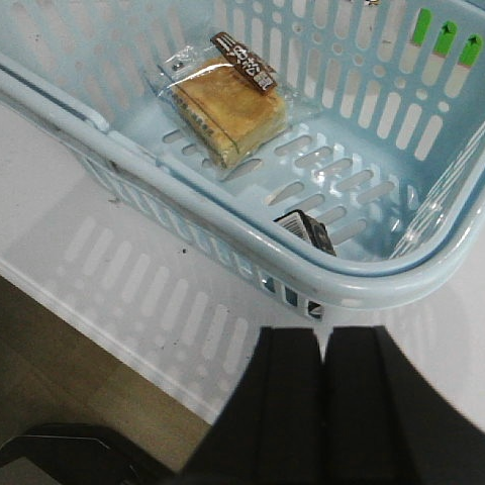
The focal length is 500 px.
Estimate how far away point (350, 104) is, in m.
0.431
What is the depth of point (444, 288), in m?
0.414
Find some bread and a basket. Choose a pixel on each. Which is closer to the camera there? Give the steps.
Bread: pixel (234, 118), depth ≈ 40.9 cm
Basket: pixel (434, 90), depth ≈ 37.0 cm
Comparison: 37.0 < 40.9
Closer to the camera: basket
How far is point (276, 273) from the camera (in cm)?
21.9
